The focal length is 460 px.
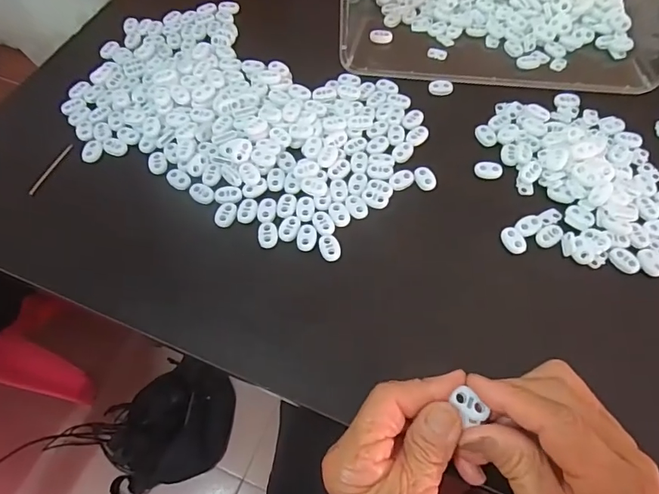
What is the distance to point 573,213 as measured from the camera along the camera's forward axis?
0.37 metres

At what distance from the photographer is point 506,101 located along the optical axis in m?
0.43

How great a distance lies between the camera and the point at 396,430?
0.23 m

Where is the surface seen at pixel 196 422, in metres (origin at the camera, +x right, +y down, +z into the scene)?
(-0.287, 0.378, 0.989)

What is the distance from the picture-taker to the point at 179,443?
0.97 meters

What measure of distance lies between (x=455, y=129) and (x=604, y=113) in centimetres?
14.1

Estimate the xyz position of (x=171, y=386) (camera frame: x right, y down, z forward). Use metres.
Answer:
(-0.343, 0.303, 0.999)

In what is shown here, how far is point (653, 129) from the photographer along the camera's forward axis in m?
0.41

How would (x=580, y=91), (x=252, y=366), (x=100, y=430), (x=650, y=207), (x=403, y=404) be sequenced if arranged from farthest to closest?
1. (x=100, y=430)
2. (x=580, y=91)
3. (x=650, y=207)
4. (x=252, y=366)
5. (x=403, y=404)

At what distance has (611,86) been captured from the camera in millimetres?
437

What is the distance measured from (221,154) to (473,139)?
0.22 metres

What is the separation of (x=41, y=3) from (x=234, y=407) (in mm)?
830

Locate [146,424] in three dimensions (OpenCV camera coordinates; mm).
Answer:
(-386, 374, 968)

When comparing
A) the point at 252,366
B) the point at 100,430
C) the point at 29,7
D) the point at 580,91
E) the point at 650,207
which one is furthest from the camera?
the point at 100,430

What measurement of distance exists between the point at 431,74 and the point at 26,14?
64.8 centimetres

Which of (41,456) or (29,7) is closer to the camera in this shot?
(29,7)

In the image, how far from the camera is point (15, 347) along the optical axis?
2.821ft

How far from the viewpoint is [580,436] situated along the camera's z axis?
0.20 meters

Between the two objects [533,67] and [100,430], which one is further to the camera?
[100,430]

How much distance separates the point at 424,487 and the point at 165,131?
1.145 feet

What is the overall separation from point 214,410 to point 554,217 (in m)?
0.86

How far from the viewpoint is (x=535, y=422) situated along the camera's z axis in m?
0.21

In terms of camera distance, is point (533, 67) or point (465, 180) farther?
point (533, 67)
